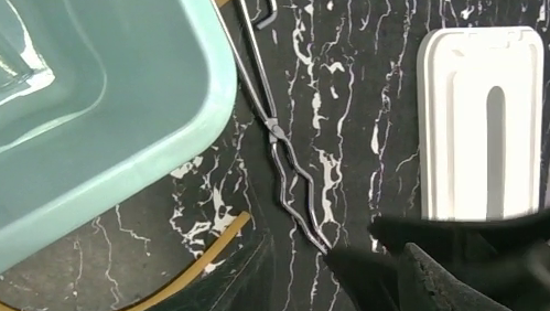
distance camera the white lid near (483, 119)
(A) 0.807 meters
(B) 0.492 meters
B
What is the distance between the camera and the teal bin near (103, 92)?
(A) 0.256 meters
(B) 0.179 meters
A
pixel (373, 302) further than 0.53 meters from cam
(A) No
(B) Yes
A
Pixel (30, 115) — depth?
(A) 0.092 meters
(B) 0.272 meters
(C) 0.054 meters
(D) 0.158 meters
B
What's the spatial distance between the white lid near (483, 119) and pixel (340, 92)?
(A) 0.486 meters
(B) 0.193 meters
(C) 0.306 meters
B
